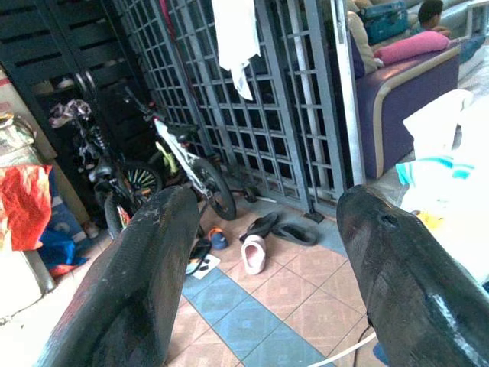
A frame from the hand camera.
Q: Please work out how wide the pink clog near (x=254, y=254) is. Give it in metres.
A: 0.101 m
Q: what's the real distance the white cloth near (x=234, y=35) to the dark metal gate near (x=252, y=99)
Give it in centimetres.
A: 30.9 cm
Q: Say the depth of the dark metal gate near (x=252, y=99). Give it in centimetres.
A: 145.0 cm
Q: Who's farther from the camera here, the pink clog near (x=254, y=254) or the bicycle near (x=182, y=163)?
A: the bicycle
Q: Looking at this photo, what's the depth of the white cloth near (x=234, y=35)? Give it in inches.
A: 48.0 in
